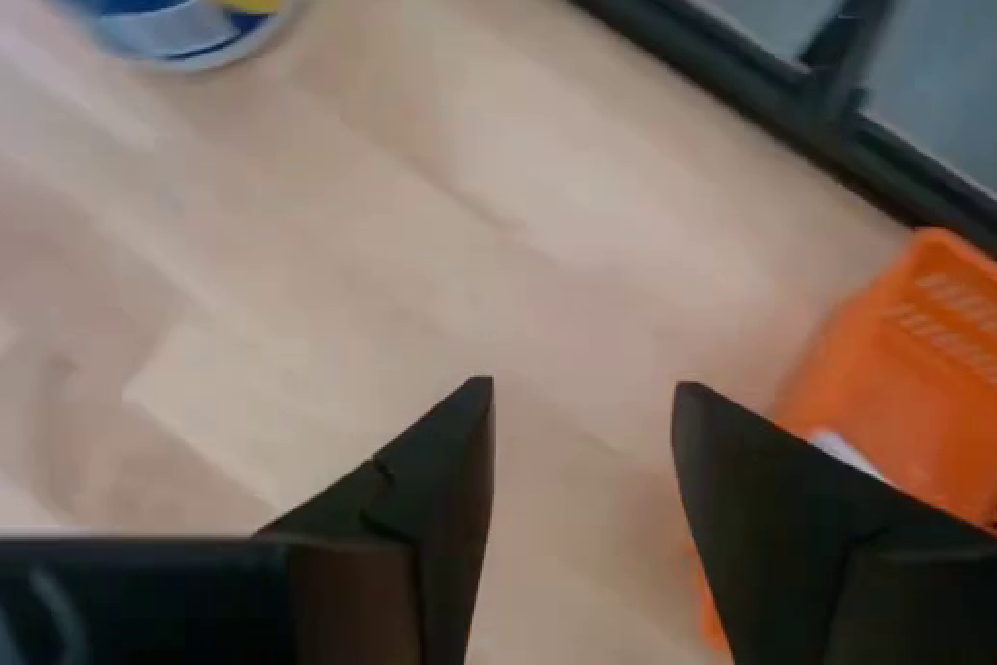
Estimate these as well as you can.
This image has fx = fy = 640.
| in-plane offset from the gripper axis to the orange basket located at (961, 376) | Right 16.3 cm, down 5.6 cm |
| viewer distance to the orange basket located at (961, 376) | 25.2 cm |
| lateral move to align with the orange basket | Right 16.3 cm |
